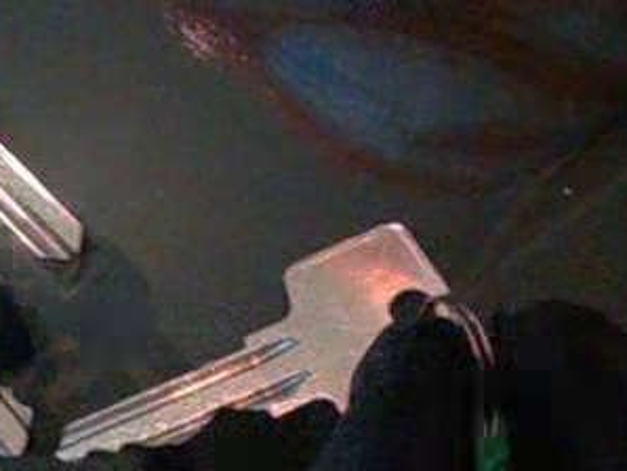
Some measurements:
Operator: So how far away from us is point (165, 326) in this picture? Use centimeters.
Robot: The depth is 12.2 cm.
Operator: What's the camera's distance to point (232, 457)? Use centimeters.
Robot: The camera is 11.6 cm from point (232, 457).
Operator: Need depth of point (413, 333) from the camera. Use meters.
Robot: Around 0.095 m.
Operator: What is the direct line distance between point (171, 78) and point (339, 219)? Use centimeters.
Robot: About 3.2 cm apart.
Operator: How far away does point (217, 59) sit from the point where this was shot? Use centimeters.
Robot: The depth is 13.1 cm.
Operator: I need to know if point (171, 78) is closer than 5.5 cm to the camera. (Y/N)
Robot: N
